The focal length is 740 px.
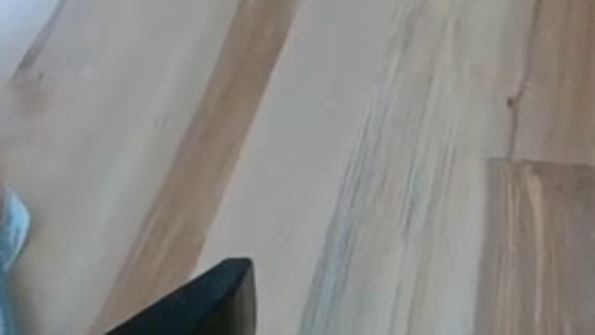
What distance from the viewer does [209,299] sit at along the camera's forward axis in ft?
0.295

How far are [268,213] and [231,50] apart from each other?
8.5cm

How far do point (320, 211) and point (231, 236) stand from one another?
0.105ft

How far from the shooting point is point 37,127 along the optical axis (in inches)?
12.63

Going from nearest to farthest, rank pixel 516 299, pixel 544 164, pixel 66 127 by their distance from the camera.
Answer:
pixel 516 299 < pixel 544 164 < pixel 66 127

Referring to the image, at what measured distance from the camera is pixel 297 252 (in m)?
0.245

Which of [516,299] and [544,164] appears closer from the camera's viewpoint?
[516,299]

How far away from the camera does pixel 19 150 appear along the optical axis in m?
0.316

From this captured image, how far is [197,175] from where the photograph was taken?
277 millimetres

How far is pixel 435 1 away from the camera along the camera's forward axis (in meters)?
0.290

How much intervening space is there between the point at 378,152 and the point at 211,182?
6.3 centimetres

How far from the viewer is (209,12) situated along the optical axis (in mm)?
328

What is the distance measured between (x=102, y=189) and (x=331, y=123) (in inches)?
3.63

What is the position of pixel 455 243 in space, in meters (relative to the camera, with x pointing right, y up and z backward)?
(0.050, -0.024, -0.229)

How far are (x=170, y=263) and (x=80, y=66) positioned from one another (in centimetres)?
12.1

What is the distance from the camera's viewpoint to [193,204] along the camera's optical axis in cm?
27.0

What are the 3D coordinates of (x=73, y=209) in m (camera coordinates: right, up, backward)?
(-0.085, -0.016, -0.287)

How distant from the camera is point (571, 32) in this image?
26.0cm

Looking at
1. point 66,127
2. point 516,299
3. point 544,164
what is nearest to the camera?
point 516,299

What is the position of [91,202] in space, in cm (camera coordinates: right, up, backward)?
(-7.8, -1.3, -28.6)

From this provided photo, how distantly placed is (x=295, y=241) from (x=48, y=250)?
9.7cm
